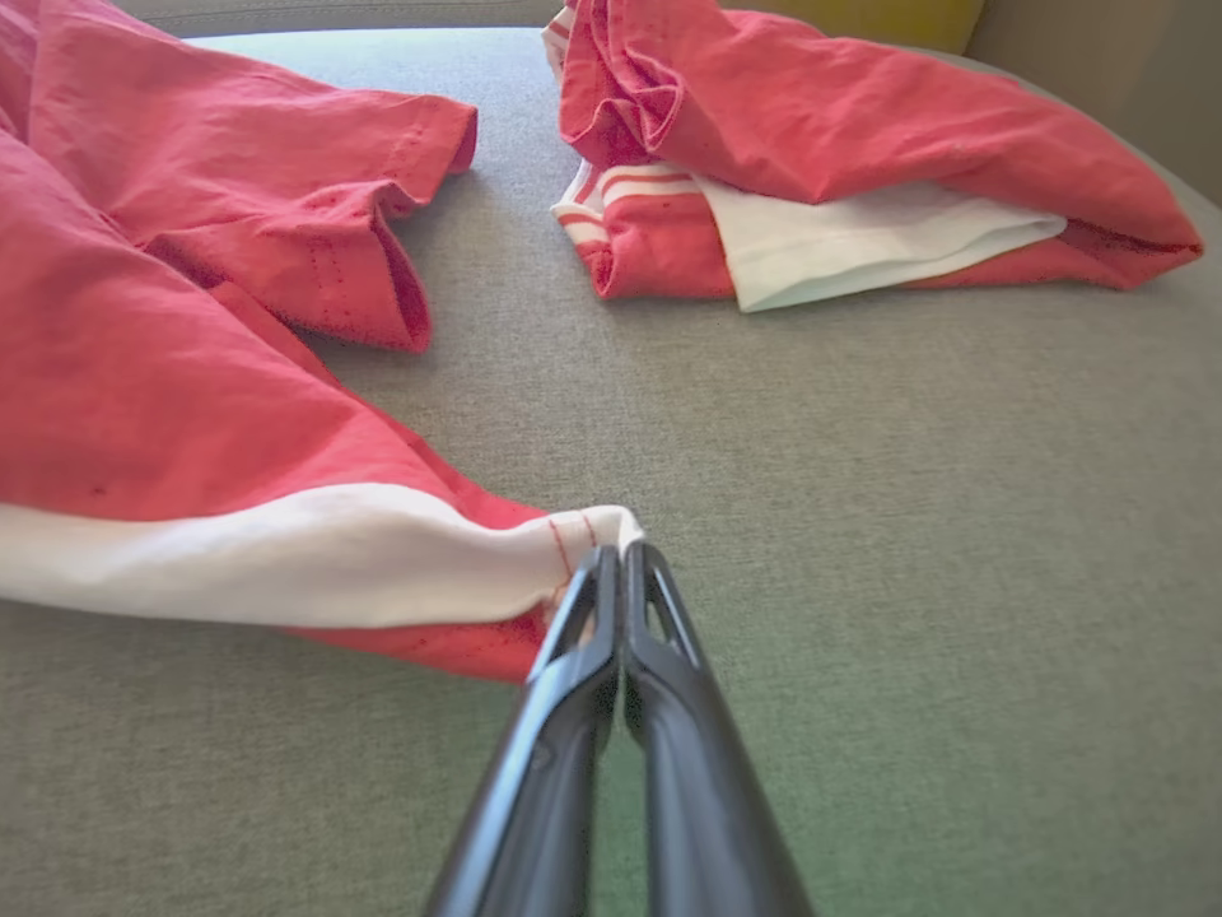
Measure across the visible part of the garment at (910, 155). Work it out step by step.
True size ~ 19.8 cm
Opposite edges: (582, 155), (1136, 155)
Apparent size = 1136 - 582 = 554 px
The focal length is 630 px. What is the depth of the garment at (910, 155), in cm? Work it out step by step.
Distance = focal length * true size / apparent size = 630 * 19.8 / 554 = 22.5 cm
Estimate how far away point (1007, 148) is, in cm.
19.8
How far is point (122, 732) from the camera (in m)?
0.12
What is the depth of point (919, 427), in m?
0.18
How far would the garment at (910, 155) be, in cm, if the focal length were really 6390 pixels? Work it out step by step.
Distance = focal length * true size / apparent size = 6390 * 19.8 / 554 = 228.4 cm
